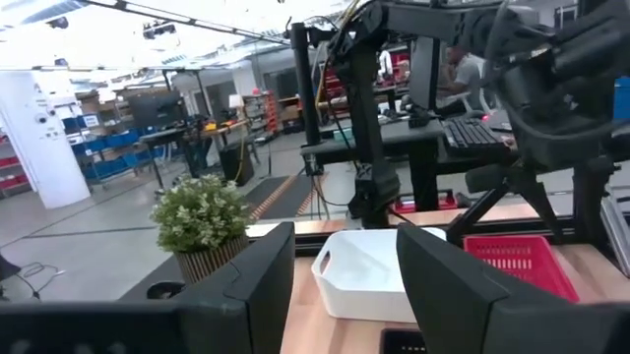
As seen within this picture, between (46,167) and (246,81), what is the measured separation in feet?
10.534

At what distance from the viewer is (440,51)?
81.4cm

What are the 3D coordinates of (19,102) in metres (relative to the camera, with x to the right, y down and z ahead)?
(-4.119, -1.065, 4.350)

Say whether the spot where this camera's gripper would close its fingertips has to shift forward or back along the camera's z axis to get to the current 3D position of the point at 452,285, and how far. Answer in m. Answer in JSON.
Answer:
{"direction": "back", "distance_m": 0.039}

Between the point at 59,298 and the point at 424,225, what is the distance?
3096mm

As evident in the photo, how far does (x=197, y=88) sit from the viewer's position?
16.555 ft

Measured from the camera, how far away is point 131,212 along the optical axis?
4.289 m

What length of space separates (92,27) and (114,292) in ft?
13.471

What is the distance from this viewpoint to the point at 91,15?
4517 millimetres

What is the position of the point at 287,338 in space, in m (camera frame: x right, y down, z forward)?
(-0.045, 0.239, 0.476)

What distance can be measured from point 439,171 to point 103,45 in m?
5.514

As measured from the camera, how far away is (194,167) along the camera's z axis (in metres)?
4.320

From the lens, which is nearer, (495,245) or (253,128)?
(495,245)

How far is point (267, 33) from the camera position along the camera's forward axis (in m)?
5.045

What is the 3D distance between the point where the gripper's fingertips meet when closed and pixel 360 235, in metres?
0.484

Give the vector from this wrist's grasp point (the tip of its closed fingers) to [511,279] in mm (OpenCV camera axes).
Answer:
(30, 2, -44)

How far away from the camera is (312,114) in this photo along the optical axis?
3.588 feet

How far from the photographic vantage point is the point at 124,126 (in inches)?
198.66

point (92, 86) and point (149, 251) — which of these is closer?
point (149, 251)

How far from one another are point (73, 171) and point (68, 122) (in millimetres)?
747

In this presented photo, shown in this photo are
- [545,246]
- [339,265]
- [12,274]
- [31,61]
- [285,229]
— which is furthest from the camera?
[31,61]

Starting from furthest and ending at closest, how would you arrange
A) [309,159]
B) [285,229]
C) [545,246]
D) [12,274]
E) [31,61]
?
[31,61] → [12,274] → [309,159] → [545,246] → [285,229]

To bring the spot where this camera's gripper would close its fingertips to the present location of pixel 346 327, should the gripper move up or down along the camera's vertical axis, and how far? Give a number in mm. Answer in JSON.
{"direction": "down", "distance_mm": 201}

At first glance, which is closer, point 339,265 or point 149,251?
point 339,265

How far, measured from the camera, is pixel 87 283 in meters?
2.706

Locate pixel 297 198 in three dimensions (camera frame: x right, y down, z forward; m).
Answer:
(-0.208, 0.189, 3.310)

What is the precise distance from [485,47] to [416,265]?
0.356 metres
